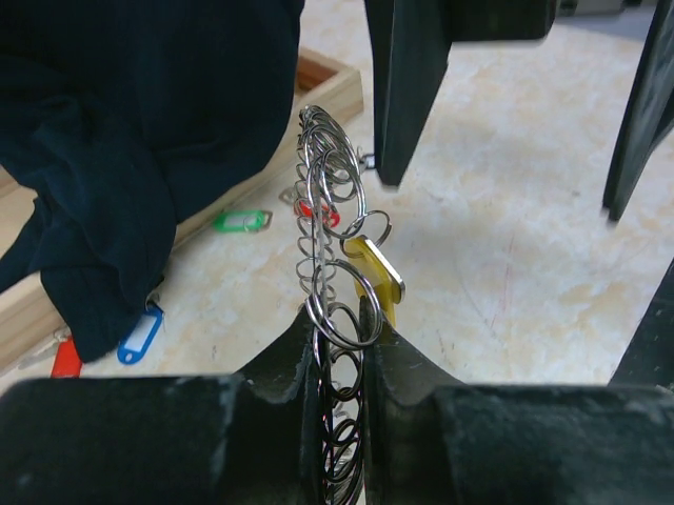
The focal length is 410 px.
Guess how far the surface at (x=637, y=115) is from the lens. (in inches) 4
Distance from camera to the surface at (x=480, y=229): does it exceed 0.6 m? No.
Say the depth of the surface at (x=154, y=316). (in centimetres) 33
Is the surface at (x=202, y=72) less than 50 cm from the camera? Yes.
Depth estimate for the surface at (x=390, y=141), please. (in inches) 5
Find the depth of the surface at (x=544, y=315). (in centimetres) 30
